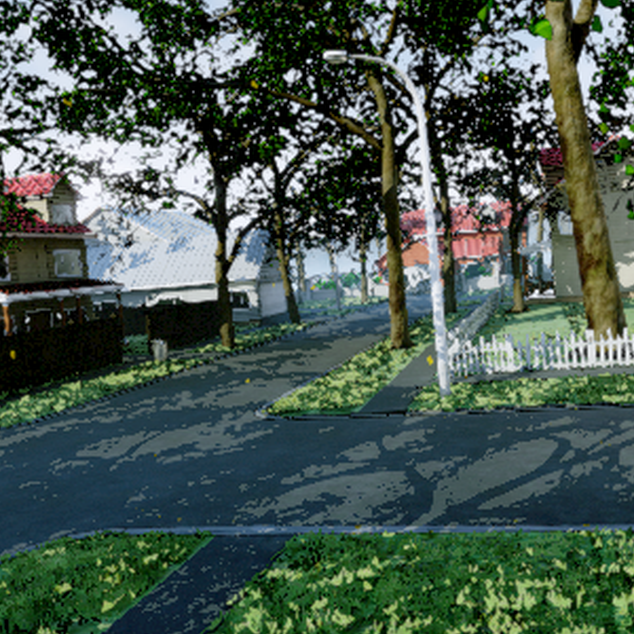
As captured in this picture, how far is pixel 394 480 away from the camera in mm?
11444

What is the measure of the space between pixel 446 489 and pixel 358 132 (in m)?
19.5

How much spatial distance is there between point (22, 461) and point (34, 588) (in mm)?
7658

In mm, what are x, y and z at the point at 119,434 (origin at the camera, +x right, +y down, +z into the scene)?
(-4750, 2877, 17811)

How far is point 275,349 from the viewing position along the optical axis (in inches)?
1279

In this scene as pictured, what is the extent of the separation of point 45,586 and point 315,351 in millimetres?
21301

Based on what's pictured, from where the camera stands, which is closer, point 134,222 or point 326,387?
point 326,387

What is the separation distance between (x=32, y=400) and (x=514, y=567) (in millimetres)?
19914

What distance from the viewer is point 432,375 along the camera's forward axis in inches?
812

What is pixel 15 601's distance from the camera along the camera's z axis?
341 inches

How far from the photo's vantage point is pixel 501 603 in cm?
686

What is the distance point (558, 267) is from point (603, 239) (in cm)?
2060

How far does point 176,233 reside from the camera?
179 ft

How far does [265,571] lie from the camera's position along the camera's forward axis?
860cm

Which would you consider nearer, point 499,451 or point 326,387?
point 499,451

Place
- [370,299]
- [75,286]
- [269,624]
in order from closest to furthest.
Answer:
[269,624], [75,286], [370,299]

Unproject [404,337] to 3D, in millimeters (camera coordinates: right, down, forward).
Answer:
(3697, 799, 27473)

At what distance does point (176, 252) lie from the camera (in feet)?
165

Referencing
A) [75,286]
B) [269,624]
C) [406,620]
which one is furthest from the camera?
[75,286]

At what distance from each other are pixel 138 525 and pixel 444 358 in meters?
8.74

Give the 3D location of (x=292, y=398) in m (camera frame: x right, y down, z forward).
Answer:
(-0.57, 2.27, 19.45)

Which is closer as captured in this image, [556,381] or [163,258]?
[556,381]

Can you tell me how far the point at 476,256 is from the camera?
75.4 metres
